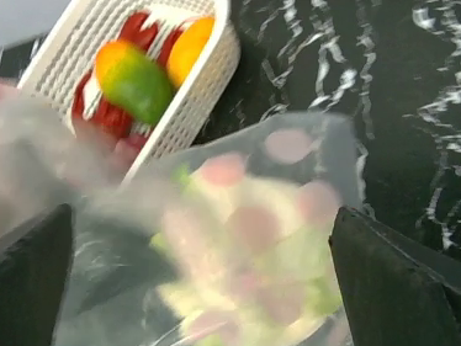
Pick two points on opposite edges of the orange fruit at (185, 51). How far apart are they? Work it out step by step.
Actual size ≈ 7.6 cm
Opposite edges: (170, 78), (206, 17)
Apparent size = √((206 - 170)² + (78 - 17)²) = 71 px
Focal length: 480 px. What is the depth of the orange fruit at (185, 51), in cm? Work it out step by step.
Depth = focal length · actual size / apparent size = 480 · 7.6 / 71 = 51.4 cm
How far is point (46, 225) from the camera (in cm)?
12.4
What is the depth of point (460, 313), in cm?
7.4
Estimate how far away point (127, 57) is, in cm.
52.2
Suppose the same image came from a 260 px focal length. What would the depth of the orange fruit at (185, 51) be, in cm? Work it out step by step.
Depth = focal length · actual size / apparent size = 260 · 7.6 / 71 = 27.8 cm
